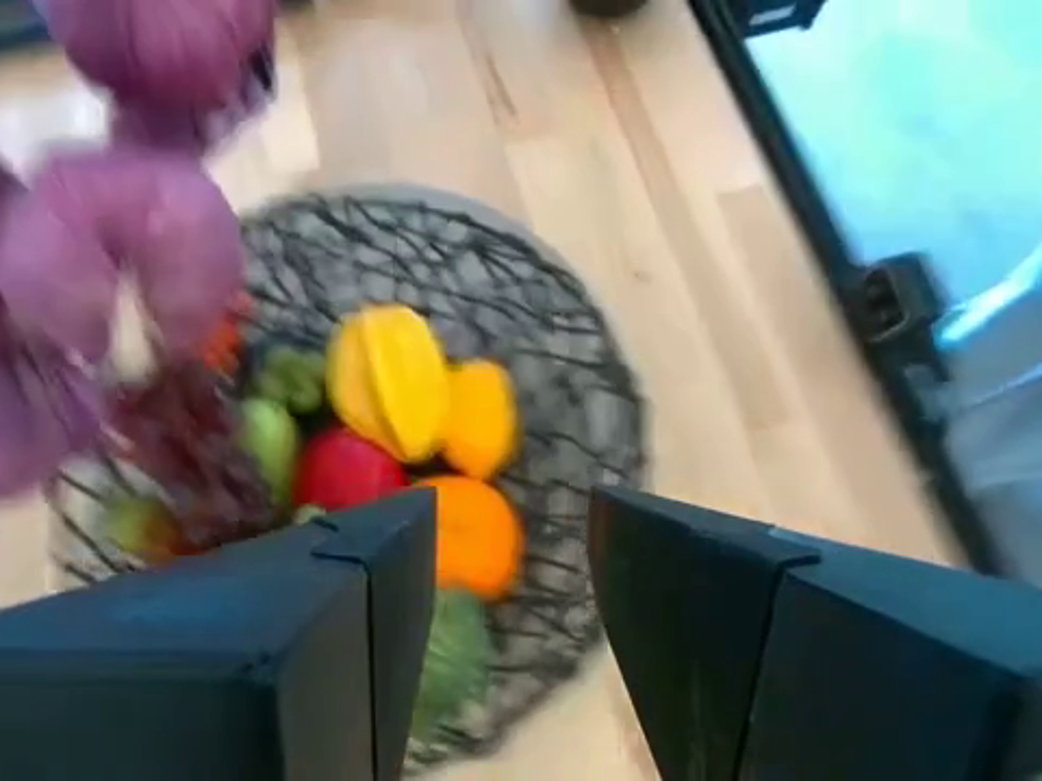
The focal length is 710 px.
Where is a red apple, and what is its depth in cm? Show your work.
Pixel: (348, 469)
Opposite edges: (301, 462), (405, 483)
Apparent size = sqrt((405 - 301)^2 + (483 - 462)^2) = 106 px
Real size ≈ 6.2 cm
Distance = focal length * real size / apparent size = 710 * 6.2 / 106 = 41.5 cm
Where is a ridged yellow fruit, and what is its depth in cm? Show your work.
Pixel: (387, 365)
Opposite edges: (388, 306), (388, 450)
Apparent size = 450 - 306 = 144 px
Real size ≈ 9.2 cm
Distance = focal length * real size / apparent size = 710 * 9.2 / 144 = 45.4 cm
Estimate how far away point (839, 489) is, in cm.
45.6
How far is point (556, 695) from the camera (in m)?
0.411
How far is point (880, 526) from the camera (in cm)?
44.6
